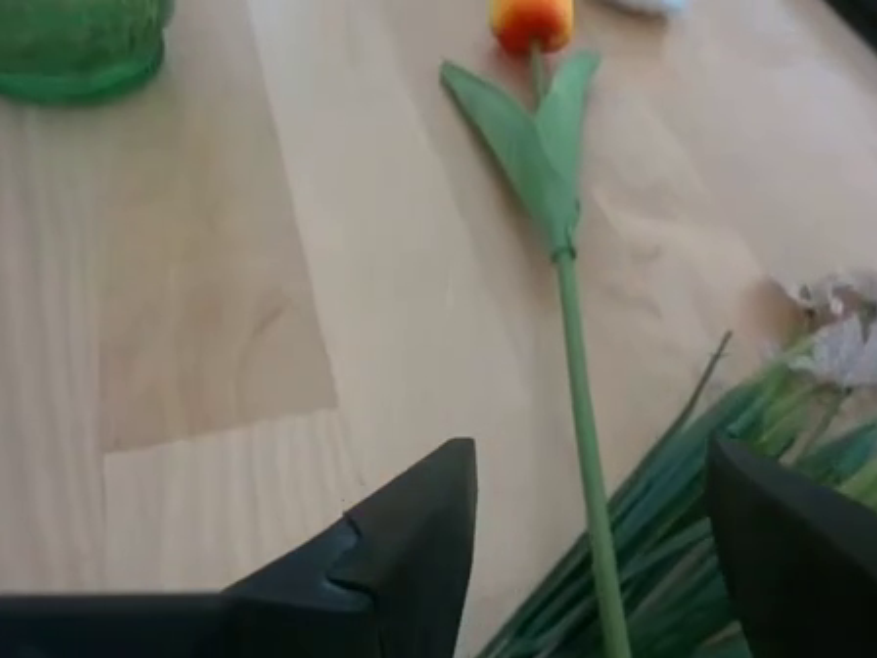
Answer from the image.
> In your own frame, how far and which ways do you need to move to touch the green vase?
134 millimetres to the left, 72 millimetres up, 81 millimetres forward
